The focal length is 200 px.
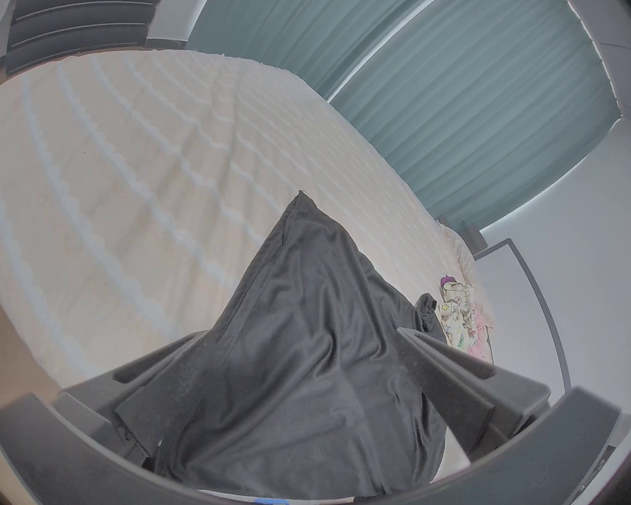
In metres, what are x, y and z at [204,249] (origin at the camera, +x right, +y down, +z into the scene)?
(-0.122, -0.002, 0.197)

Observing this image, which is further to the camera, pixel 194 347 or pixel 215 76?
pixel 215 76

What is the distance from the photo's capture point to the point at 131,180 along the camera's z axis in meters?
0.16

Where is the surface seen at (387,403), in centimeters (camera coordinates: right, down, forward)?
(11.6, 24.2, 26.3)

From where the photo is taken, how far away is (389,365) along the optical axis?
0.989ft

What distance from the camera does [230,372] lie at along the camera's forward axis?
0.16 metres

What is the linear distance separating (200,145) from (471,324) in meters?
0.93

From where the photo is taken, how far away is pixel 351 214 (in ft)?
1.51

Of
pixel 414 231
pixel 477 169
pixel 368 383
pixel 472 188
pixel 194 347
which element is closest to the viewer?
pixel 194 347

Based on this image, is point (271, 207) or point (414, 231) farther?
point (414, 231)

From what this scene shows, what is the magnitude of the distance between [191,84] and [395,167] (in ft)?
5.13

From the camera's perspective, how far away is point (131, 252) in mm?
142

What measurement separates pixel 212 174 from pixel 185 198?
0.06 m

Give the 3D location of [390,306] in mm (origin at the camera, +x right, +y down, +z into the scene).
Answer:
(151, 111, 382)

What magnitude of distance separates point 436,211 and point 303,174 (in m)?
1.72

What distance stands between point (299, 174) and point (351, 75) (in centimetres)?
134.7

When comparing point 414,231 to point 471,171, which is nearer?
point 414,231

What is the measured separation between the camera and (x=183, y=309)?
0.521 ft

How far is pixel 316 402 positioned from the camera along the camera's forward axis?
0.20 metres

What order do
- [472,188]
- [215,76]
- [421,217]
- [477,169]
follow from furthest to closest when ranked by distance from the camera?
1. [472,188]
2. [477,169]
3. [421,217]
4. [215,76]

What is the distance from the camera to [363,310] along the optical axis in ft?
1.04

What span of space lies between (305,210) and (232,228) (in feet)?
0.46

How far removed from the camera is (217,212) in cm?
22.7
